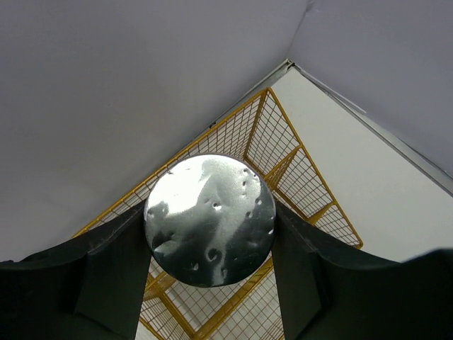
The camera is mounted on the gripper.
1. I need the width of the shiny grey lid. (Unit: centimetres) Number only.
5.3
